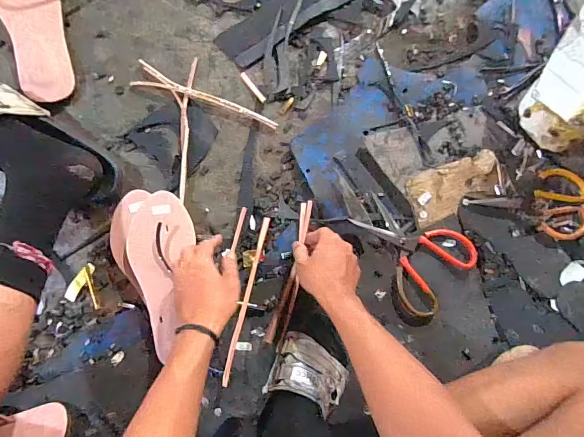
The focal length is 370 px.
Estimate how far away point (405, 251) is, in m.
0.569
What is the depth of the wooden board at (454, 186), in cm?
60.2
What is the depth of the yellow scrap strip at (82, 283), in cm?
54.5
